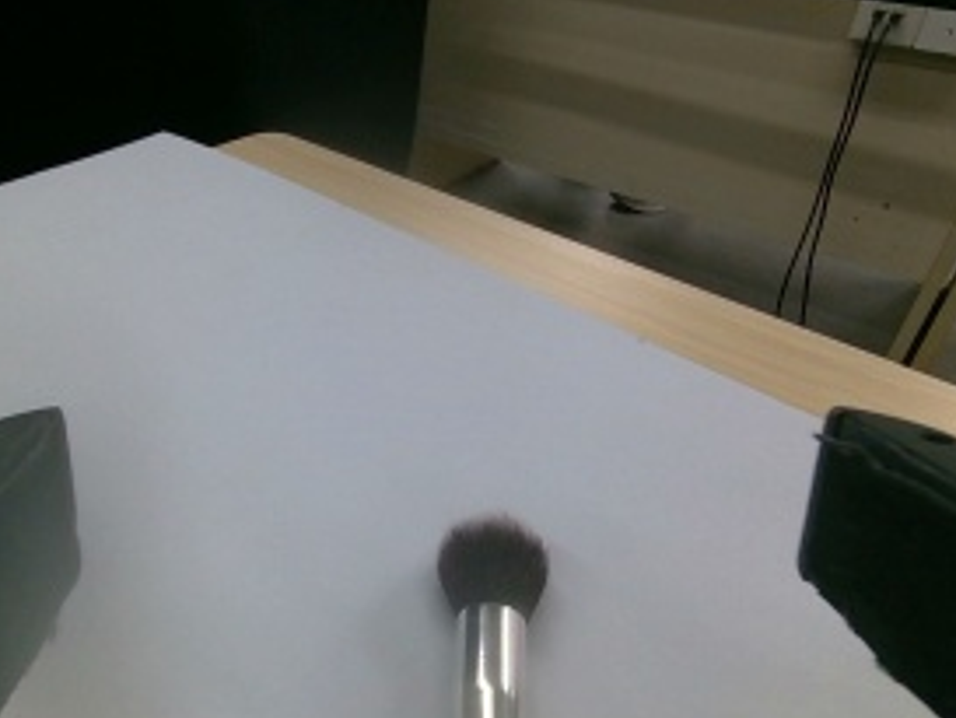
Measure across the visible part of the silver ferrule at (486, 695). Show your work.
Real span: about 1.5 cm
Edges: (461, 695), (517, 697)
Span in the image = sqrt((517 - 461)^2 + (697 - 695)^2) = 56 px
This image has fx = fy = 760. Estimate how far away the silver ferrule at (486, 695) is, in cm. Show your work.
Depth = focal length * real span / span in the image = 760 * 1.5 / 56 = 20.4 cm
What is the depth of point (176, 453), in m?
0.294
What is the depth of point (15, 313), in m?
0.374
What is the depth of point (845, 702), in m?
0.214
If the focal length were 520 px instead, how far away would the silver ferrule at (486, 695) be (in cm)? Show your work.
Depth = focal length * real span / span in the image = 520 * 1.5 / 56 = 13.9 cm
